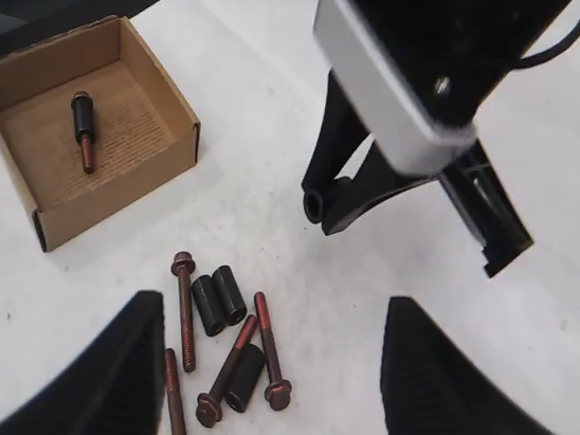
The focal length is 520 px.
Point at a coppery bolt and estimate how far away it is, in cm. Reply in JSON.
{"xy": [183, 264], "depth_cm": 35.0}
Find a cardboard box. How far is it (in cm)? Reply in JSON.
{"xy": [146, 121], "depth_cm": 42.2}
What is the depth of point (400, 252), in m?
0.38
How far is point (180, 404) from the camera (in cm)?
30.3
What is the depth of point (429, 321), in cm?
10.5
